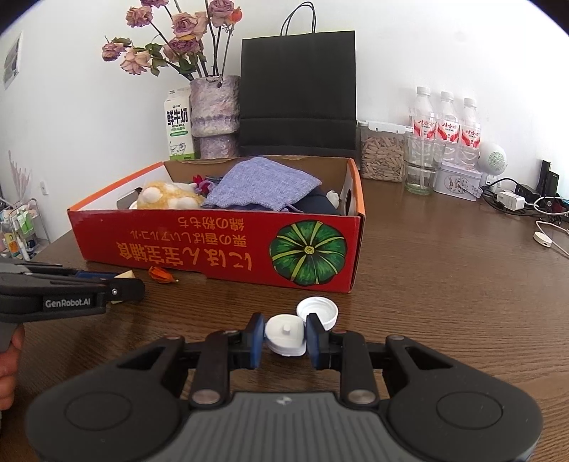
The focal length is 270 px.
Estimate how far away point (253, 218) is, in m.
0.197
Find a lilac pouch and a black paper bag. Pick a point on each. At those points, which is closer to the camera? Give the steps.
Lilac pouch: at (263, 182), depth ≈ 28.7 cm
Black paper bag: at (297, 87), depth ≈ 47.5 cm
Comparison: 28.7 < 47.5
Closer to the camera: lilac pouch
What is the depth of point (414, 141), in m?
0.457
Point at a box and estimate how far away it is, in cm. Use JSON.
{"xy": [222, 244], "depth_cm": 21.7}
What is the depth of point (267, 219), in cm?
19.6
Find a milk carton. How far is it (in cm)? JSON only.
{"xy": [176, 106], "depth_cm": 56.7}
